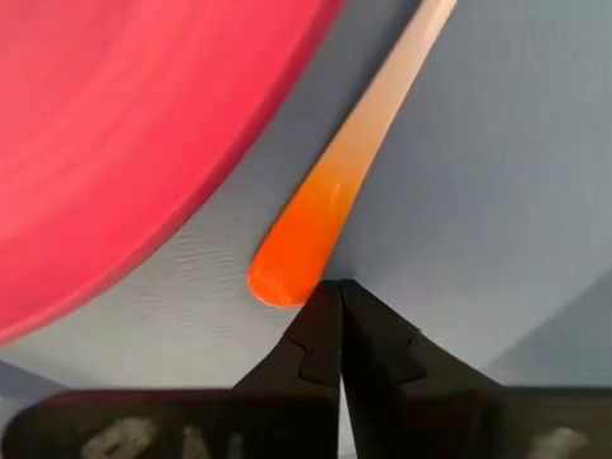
So how far away from us is the point at column 399, row 301 in this picture? I need it in millimetres. No need to be exact.
111 mm
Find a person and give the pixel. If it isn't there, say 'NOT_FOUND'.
NOT_FOUND
does the point at column 222, row 110 sit closer to the lens than the point at column 211, row 425 does
nope
Point to the orange handle. If it isn't there, say 'NOT_FOUND'.
column 278, row 277
